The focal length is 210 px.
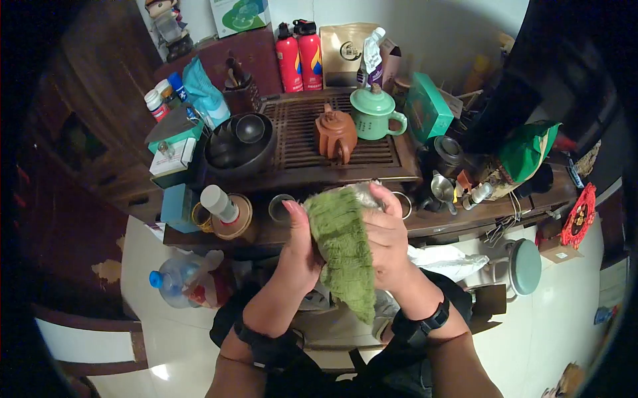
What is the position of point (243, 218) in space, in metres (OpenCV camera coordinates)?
(-0.165, 0.029, 0.384)

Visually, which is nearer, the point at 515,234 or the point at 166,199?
the point at 166,199

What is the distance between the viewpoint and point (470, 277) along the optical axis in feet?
2.440

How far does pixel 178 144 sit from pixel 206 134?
0.077 meters

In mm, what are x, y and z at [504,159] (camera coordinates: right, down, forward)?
(397, -99, 319)

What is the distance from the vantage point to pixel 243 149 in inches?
16.55

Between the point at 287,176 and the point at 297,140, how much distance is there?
98 mm

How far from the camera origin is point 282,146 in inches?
17.74

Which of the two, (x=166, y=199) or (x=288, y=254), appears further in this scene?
(x=166, y=199)

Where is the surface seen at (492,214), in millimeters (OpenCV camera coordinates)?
(502, 33, 467)

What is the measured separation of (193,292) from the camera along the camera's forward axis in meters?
0.471

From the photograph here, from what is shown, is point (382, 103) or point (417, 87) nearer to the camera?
point (382, 103)

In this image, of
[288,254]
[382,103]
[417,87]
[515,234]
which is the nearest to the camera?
[288,254]

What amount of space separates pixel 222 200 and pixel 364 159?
0.307 m

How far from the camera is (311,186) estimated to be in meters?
0.449

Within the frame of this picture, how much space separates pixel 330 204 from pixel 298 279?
89 mm

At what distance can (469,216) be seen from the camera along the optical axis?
45.5 centimetres

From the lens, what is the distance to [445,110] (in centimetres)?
37.0

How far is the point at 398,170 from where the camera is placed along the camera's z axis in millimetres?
412

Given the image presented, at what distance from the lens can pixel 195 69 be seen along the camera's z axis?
1.106ft

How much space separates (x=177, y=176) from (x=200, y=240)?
181 millimetres

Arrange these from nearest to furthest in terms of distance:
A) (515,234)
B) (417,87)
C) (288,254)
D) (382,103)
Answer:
(288,254) < (382,103) < (417,87) < (515,234)

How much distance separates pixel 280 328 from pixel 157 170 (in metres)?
0.473
